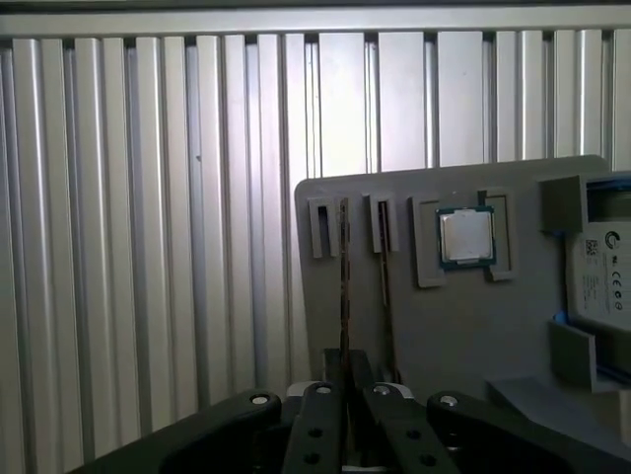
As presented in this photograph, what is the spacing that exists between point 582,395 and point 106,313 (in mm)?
323

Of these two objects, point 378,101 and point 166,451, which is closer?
point 166,451

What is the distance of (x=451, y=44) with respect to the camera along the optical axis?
25.4 cm

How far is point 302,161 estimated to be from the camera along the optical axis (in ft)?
0.84

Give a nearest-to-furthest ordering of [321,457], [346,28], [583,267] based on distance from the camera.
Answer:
[321,457] < [583,267] < [346,28]

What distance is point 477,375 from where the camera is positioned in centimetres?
25.8

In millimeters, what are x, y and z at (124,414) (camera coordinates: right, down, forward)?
(-129, 117, 261)

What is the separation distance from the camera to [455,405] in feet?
0.34

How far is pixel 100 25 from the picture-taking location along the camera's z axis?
250 millimetres

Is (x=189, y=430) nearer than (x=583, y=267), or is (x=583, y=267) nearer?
(x=189, y=430)

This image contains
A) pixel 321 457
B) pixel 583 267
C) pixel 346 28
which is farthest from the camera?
pixel 346 28

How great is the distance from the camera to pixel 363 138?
0.26m

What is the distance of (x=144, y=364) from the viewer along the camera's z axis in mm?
260

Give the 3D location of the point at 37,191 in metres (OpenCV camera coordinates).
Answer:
(-0.183, -0.033, 0.253)

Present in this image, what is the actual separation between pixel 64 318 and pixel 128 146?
0.399ft

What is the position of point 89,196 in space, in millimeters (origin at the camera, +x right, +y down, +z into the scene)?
(-149, -29, 254)

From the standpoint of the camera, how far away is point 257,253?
25.7cm

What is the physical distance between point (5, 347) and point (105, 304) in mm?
73

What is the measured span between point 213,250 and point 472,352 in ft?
0.60

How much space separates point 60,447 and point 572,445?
30.5 centimetres

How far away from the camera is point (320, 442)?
0.08 m

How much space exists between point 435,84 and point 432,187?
6.9 centimetres
